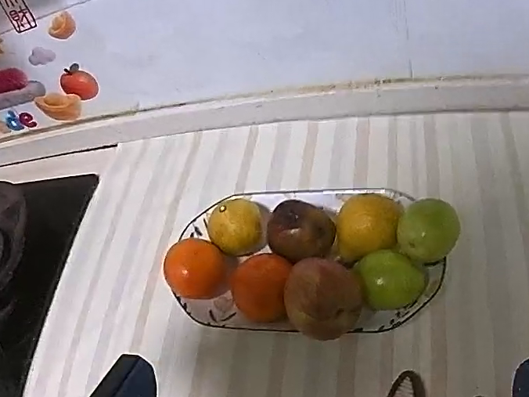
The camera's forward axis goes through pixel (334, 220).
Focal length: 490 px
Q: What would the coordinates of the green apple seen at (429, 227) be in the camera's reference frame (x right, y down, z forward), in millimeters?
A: [81, 0, 402]
